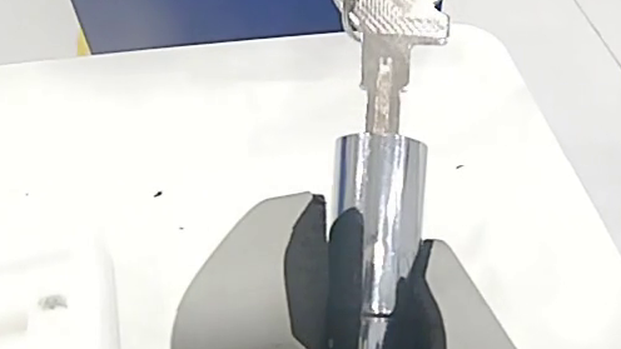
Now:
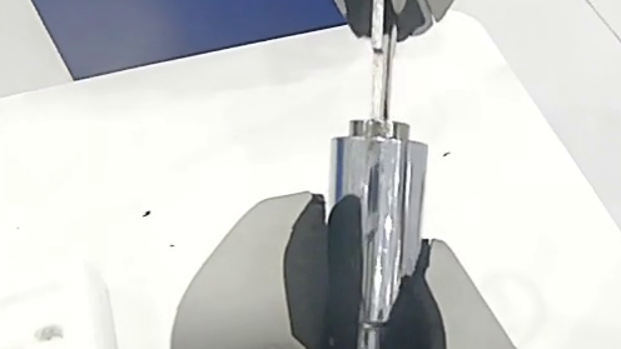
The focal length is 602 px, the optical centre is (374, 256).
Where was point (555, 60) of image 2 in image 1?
[562, 87]
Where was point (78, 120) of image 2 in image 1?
[94, 94]
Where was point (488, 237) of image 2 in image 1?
[494, 252]
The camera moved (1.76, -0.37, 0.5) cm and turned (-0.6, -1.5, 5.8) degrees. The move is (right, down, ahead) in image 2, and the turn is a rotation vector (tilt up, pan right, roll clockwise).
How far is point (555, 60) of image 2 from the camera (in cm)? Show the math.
In image 1: (562, 87)
Lens distortion: small
Corrected for the turn = (562, 87) rotated by (0.6, 1.5, -5.8) degrees = (561, 60)
Parallax in x = 561 − 555 = 6 px, too small to triangulate
Estimated depth ≈ 153.7 cm
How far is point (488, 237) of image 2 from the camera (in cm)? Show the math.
In image 1: (494, 252)
Lens distortion: small
Corrected for the turn = (494, 252) rotated by (0.6, 1.5, -5.8) degrees = (509, 233)
Parallax in x = 509 − 488 = 21 px
Pixels from centre = 509 − 374 = 135 px
Depth = (focal length × move right − pixels from centre × move ahead) ÷ parallax = (602 × 1.76 − 135 × 0.5) ÷ 21 = (1059.52 − 67.5) ÷ 21 = 992.02 ÷ 21 = 47.2 cm
